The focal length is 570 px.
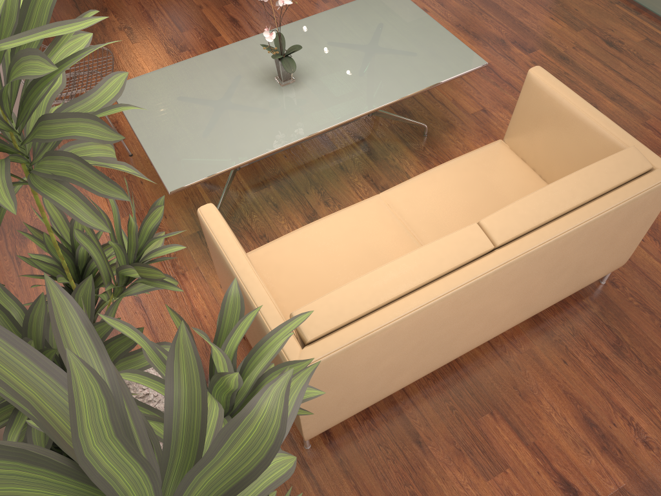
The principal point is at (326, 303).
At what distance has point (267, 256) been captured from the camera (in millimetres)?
2620

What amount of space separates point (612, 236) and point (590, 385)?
27.9 inches

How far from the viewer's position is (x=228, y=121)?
9.62ft

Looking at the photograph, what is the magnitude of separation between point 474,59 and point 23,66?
8.53 feet

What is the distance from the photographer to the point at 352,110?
2944mm

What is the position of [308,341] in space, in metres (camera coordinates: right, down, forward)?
(-0.06, 0.13, 1.92)

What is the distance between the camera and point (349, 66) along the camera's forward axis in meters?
3.15

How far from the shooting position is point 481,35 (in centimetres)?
421

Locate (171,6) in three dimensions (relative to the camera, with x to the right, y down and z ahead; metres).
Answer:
(-1.25, -2.39, 4.58)

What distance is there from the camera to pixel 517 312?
2516 millimetres

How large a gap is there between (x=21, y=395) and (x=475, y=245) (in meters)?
1.80

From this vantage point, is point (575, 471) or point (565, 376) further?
point (565, 376)

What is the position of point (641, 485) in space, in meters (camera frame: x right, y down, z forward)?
(1.33, 0.77, 2.41)

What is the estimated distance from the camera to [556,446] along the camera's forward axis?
98.8 inches

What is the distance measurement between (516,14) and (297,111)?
2436mm

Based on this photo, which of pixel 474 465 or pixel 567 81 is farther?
pixel 567 81

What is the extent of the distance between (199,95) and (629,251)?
231cm

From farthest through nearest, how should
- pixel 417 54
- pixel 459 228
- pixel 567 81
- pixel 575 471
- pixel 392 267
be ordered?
pixel 567 81 > pixel 417 54 > pixel 459 228 > pixel 575 471 > pixel 392 267

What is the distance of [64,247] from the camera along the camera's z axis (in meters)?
1.79

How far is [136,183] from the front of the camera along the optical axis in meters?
3.51

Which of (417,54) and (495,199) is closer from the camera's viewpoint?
(495,199)

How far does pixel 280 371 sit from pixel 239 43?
2631mm

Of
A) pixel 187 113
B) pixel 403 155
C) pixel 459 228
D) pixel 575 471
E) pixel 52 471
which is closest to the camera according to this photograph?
pixel 52 471
